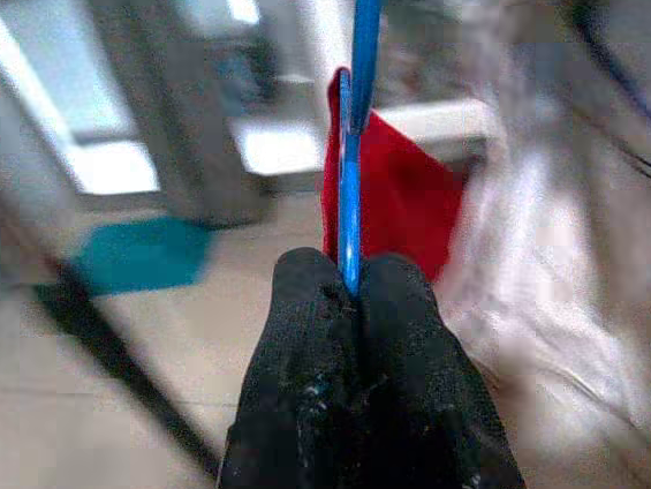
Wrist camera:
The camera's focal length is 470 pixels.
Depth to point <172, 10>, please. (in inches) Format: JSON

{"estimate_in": 39.7}

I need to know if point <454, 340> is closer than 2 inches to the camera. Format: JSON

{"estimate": false}

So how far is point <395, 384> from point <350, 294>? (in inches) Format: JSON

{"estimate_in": 0.8}

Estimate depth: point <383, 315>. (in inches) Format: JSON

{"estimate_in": 2.9}

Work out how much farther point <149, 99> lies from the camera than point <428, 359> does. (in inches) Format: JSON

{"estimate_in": 38.5}

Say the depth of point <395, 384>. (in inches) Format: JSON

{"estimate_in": 2.5}

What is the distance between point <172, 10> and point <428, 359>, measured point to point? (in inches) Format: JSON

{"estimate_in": 44.7}

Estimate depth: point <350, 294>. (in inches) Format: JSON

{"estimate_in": 3.2}

